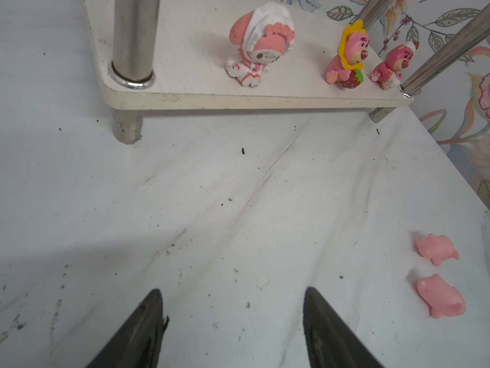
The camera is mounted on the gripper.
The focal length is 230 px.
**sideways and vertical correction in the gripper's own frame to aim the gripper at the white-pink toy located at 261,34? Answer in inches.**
0.9 inches to the right; 3.8 inches up

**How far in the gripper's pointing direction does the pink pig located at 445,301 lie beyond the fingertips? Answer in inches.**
around 3.9 inches

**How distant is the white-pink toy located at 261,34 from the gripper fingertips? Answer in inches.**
around 6.6 inches

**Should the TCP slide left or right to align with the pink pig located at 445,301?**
right

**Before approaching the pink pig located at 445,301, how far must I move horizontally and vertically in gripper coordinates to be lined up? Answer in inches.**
9.1 inches to the right; 5.6 inches down

